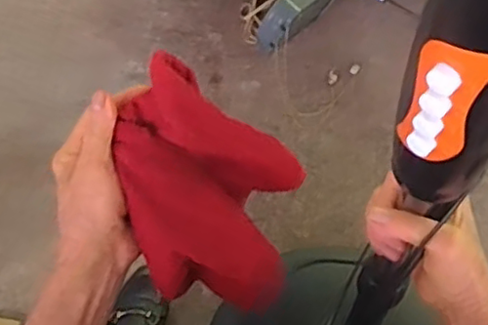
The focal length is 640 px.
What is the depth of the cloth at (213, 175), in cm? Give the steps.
Edge pixels: (164, 51), (166, 299)
Real size ≈ 17.5 cm
Size in the image = √((166 − 164)² + (299 − 51)²) = 248 px
Distance from the camera = focal length × real size ÷ size in the image = 640 × 17.5 ÷ 248 = 45.2 cm
